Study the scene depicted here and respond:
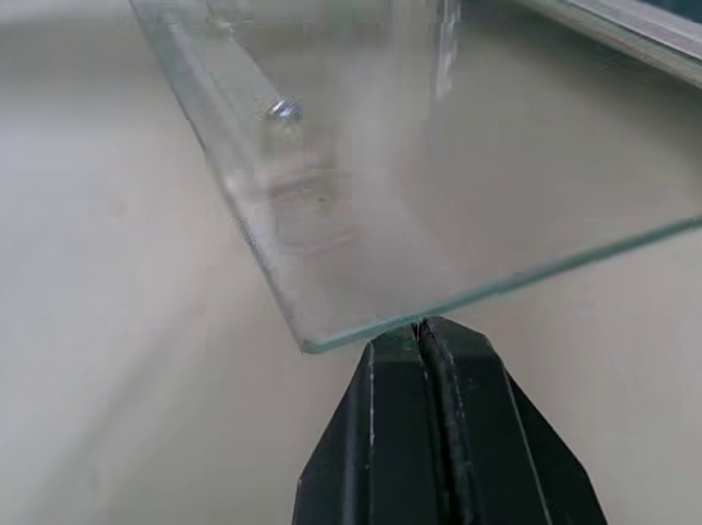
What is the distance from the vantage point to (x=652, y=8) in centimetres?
18.3

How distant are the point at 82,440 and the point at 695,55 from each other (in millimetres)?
186

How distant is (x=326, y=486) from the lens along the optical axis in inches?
2.43

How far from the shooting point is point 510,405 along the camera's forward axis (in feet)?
0.220

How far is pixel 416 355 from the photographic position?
7.9cm

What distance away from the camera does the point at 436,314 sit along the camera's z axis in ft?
0.331

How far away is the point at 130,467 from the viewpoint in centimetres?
11.9

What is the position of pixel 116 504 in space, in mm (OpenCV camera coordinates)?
(-44, 46, 113)

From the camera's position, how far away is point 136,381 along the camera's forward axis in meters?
0.136

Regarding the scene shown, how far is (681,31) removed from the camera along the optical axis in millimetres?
173

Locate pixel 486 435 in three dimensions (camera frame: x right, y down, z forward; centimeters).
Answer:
(1.4, 1.9, 6.2)

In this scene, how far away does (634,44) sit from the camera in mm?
183

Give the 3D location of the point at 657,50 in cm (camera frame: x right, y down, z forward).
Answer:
(9.1, -6.3, 17.5)
